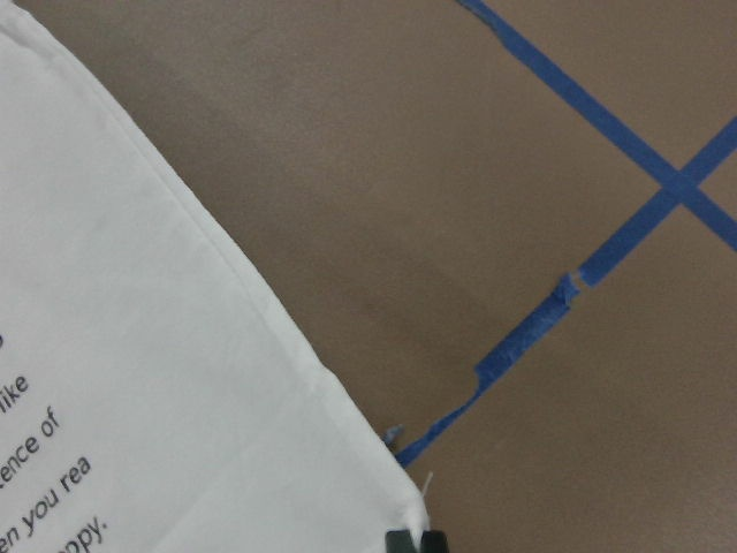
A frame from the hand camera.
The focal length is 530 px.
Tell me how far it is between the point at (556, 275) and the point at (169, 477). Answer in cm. 17.9 cm
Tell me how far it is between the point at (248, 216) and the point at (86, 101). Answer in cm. 10.2 cm
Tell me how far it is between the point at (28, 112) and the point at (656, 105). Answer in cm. 29.6 cm
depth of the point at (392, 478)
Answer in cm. 18.4 cm
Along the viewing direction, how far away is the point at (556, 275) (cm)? 22.5 cm
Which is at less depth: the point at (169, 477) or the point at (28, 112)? the point at (169, 477)
